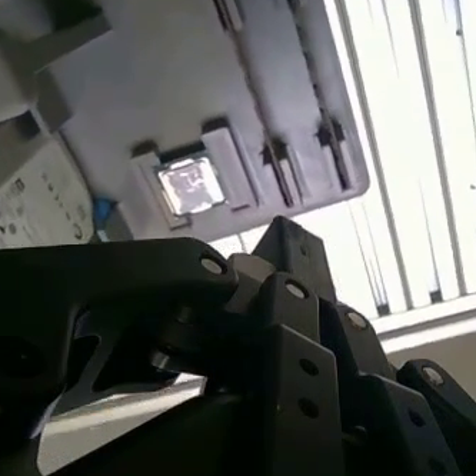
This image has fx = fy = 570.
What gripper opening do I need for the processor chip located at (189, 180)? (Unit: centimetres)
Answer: 3.6 cm
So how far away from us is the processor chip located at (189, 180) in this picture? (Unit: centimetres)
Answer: 34.7 cm
